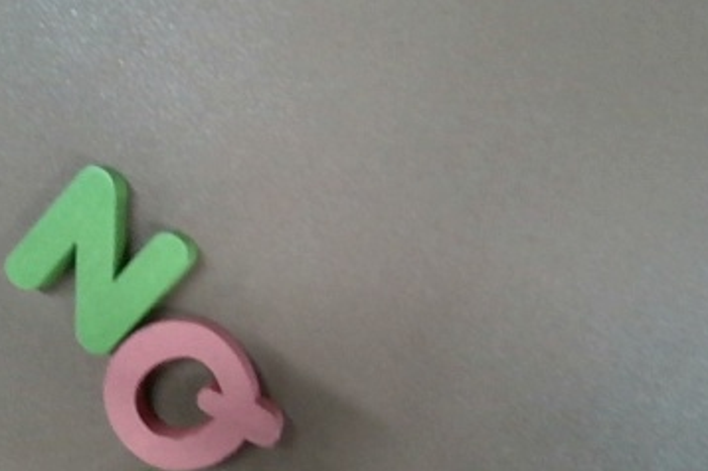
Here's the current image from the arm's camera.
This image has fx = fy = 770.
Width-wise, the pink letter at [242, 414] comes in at 33 millimetres.
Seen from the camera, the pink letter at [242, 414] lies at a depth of 163 millimetres.
